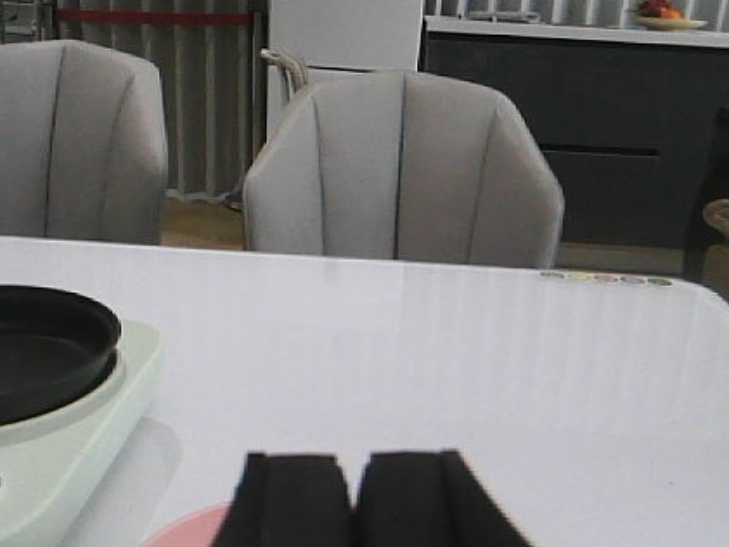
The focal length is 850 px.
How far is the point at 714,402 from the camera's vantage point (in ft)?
2.138

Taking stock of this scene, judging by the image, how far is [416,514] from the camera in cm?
9.7

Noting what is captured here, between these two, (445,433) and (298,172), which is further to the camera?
(298,172)

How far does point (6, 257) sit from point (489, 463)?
0.575m

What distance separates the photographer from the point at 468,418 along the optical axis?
1.968 ft

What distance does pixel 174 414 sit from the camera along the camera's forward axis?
0.574 m

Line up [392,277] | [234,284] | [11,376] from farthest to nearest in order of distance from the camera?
[392,277] → [234,284] → [11,376]

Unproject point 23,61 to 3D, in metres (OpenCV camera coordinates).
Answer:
(-0.500, -0.311, 1.247)

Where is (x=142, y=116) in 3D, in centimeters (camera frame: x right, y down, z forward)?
(-32.3, -22.8, 123.7)

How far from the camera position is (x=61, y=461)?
0.394m

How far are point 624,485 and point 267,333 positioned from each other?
0.324 meters

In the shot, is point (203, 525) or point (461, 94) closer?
point (203, 525)

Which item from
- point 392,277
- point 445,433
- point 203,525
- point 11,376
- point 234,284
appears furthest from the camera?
point 392,277

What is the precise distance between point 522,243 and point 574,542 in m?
0.718

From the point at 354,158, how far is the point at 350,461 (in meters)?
0.773

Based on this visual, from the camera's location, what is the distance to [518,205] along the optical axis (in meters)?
1.155

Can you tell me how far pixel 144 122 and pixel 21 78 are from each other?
0.633 feet

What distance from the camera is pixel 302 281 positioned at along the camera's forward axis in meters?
0.865

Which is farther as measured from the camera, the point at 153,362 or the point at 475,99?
the point at 475,99

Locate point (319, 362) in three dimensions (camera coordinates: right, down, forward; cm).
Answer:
(-3.6, 7.1, 67.3)

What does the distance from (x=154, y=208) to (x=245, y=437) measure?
752 mm

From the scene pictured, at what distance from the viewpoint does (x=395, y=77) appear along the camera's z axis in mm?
1252

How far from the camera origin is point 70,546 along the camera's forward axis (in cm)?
43.1
